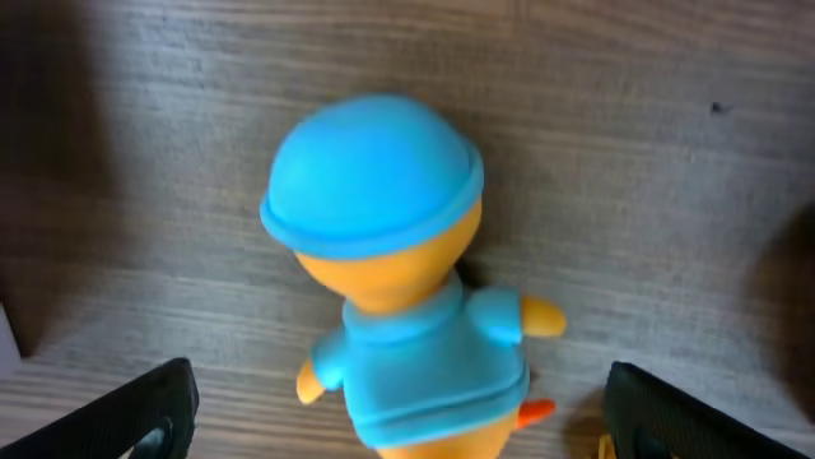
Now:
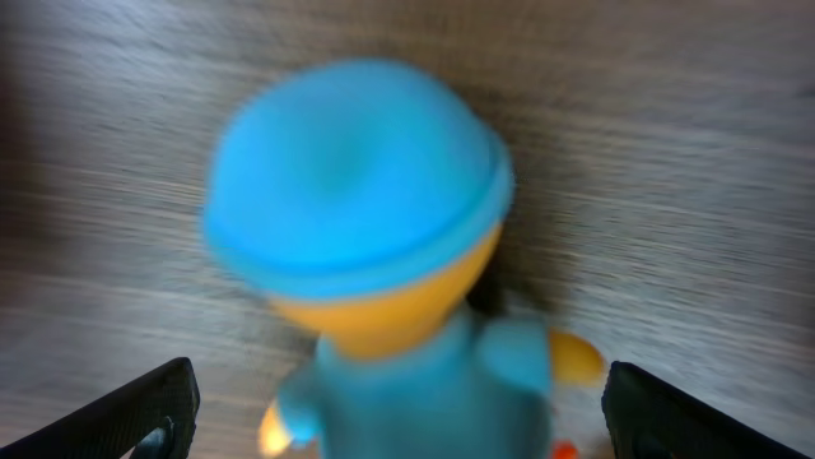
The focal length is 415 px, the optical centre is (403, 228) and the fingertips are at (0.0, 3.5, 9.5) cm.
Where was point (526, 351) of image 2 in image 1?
[503, 310]
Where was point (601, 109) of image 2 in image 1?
[559, 126]
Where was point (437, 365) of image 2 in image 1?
[435, 323]
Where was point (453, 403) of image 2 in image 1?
[447, 351]
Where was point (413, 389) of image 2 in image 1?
[416, 341]
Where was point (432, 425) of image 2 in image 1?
[431, 368]
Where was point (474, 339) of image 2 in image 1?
[463, 304]
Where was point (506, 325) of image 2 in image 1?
[488, 293]
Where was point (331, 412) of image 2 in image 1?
[353, 364]
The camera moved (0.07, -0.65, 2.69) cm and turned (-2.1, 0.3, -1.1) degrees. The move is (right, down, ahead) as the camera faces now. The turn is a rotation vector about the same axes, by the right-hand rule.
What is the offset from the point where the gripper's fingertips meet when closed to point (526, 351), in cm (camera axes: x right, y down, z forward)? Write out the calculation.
Match in image 1: (503, 310)
Lens distortion: small
With the camera's turn undone = (503, 310) rotated by (2.1, -0.3, 1.1) degrees = (499, 296)
Shift in y = 296 - 351 = -55 px
Pixels from centre = 296 - 228 = 68 px
Depth = (focal length * move down - pixels from centre * move ahead) / shift = (415 * (-0.65) - 68 * 2.69) / (-55) = (-269.75 - 182.92) / (-55) = -452.67 / (-55) = 8.2 cm
Right of the camera = (x - centre x) * depth / focal length = (526 - 403) * 8.2 / 415 = 2.4 cm
Down from the camera = (y - centre y) * depth / focal length = (351 - 228) * 8.2 / 415 = 2.4 cm
Offset = (right, down, depth) - fingertips = (2.4, 2.4, 8.2) - (0.0, 3.5, 9.5) = (2.4, -1.1, -1.3) cm
Between the fingers? maybe
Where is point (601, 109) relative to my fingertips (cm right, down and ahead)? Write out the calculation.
Match in image 1: (559, 126)
Lens distortion: small
With the camera's turn undone = (559, 126) rotated by (2.1, -0.3, 1.1) degrees = (560, 113)
Shift in x = 560 - 601 = -41 px
Pixels from centre = 560 - 403 = 157 px
Depth = (focal length * move right - pixels from centre * move ahead) / shift = (415 * 0.07 - 157 * 2.69) / (-41) = (29.05 - 422.33) / (-41) = -393.28 / (-41) = 9.6 cm
Right of the camera = (x - centre x) * depth / focal length = (601 - 403) * 9.6 / 415 = 4.6 cm
Down from the camera = (y - centre y) * depth / focal length = (109 - 228) * 9.6 / 415 = -2.8 cm
Offset = (right, down, depth) - fingertips = (4.6, -2.8, 9.6) - (0.0, 3.5, 9.5) = (4.6, -6.3, 0.1) cm
Between the fingers? no
